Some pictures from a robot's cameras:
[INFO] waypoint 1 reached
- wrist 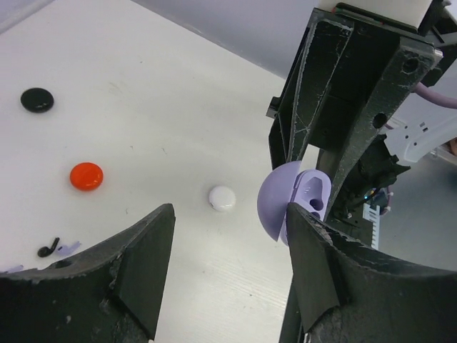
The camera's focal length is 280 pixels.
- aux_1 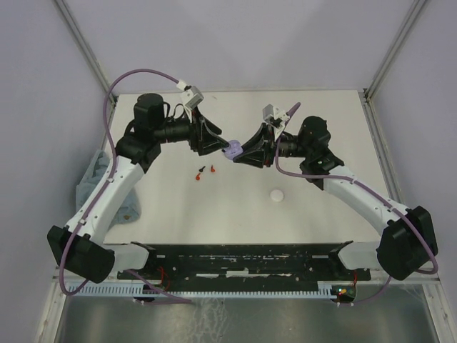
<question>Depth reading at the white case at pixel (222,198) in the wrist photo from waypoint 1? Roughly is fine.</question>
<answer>51 cm.</answer>
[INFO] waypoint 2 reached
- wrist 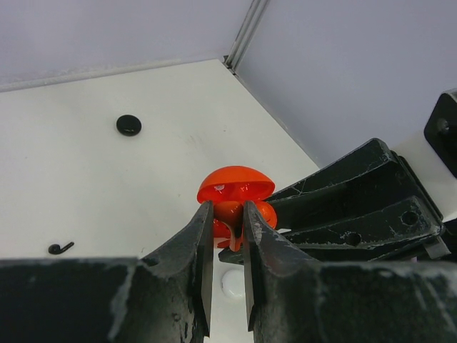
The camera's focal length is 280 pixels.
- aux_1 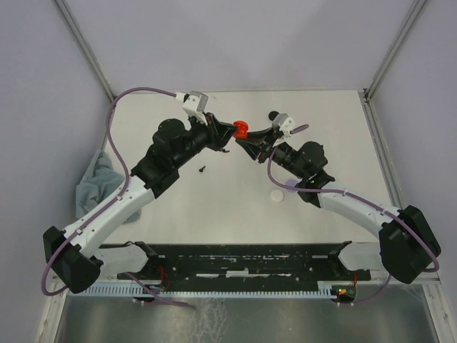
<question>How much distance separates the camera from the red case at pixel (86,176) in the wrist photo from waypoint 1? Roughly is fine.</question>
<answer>45 cm.</answer>
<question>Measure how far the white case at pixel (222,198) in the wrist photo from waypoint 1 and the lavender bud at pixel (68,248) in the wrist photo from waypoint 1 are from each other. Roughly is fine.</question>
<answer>25 cm.</answer>
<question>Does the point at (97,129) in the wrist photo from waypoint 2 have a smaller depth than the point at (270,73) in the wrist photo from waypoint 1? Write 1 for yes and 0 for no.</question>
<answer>1</answer>
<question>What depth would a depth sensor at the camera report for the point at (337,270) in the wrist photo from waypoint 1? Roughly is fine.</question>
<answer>7 cm.</answer>
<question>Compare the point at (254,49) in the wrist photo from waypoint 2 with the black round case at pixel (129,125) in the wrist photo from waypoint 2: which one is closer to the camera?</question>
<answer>The black round case at pixel (129,125) in the wrist photo from waypoint 2.</answer>
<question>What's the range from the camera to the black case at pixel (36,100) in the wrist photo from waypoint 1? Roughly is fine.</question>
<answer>48 cm.</answer>
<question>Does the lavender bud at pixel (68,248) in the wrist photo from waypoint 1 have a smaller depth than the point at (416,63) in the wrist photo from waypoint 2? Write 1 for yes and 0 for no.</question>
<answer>1</answer>
